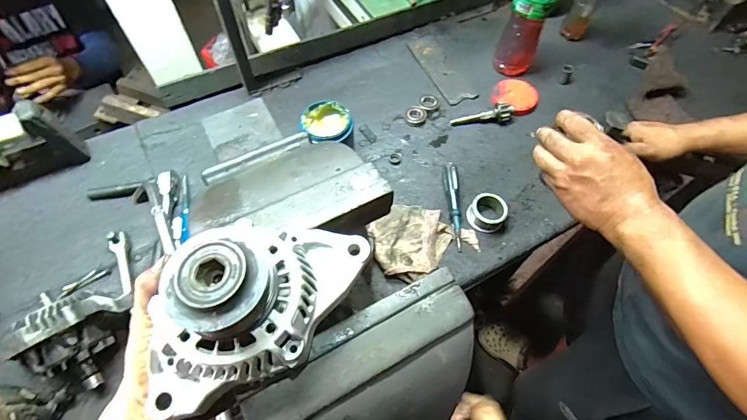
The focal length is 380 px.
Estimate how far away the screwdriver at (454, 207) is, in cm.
66.6
